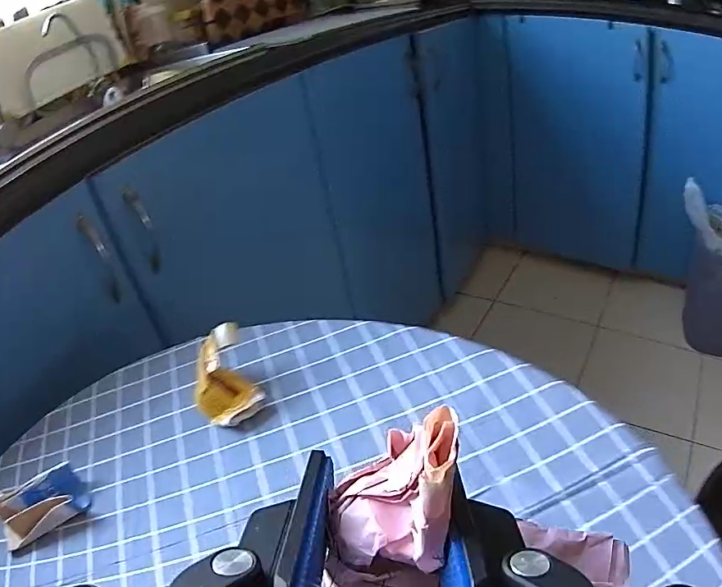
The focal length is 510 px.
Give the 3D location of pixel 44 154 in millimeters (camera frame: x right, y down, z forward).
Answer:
(-342, -160, 460)

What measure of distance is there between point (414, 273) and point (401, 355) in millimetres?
809

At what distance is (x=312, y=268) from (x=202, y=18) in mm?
679

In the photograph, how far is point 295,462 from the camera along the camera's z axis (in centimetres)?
31.7

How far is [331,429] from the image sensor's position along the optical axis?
1.099ft

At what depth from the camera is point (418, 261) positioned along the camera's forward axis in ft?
3.889

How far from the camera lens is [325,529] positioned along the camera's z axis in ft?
0.303

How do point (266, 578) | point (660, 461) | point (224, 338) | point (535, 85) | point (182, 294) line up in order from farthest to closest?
point (535, 85) → point (182, 294) → point (224, 338) → point (660, 461) → point (266, 578)

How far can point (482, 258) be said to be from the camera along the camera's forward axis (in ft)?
5.160

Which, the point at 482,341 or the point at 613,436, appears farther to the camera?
the point at 482,341

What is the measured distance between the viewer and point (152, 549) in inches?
10.78

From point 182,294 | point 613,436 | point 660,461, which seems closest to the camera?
point 660,461

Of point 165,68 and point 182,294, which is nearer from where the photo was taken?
point 182,294

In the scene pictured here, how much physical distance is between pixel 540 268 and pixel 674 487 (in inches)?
51.09

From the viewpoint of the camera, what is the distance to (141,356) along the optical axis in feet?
1.917

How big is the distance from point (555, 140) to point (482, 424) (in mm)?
1162

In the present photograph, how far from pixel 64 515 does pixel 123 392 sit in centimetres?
13.2

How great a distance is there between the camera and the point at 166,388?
15.61 inches

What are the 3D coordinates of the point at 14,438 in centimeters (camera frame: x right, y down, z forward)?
(-37.8, 14.4, 43.8)

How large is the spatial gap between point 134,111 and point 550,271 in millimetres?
1264

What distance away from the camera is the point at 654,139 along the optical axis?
3.605 feet

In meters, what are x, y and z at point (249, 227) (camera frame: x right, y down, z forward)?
(-0.159, -0.096, 0.709)
